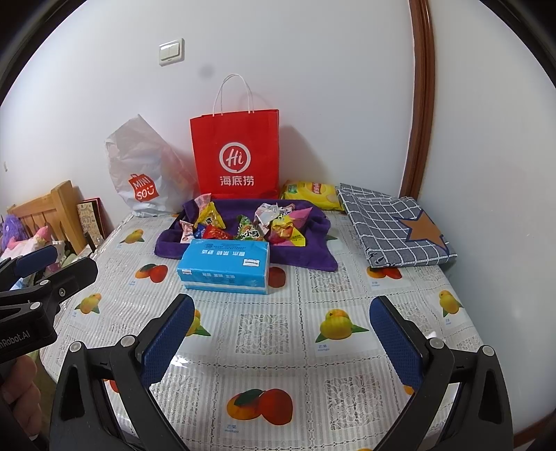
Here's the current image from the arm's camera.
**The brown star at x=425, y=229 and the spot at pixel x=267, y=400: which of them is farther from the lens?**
The brown star at x=425, y=229

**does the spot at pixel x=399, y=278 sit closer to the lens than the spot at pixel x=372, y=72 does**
Yes

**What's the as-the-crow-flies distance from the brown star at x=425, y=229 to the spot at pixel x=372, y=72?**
About 495 mm

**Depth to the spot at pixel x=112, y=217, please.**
About 743 mm

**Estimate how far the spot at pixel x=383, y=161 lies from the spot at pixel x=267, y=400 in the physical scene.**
About 722 mm

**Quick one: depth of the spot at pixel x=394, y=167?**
About 646 mm

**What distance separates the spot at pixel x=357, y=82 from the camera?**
About 493 mm

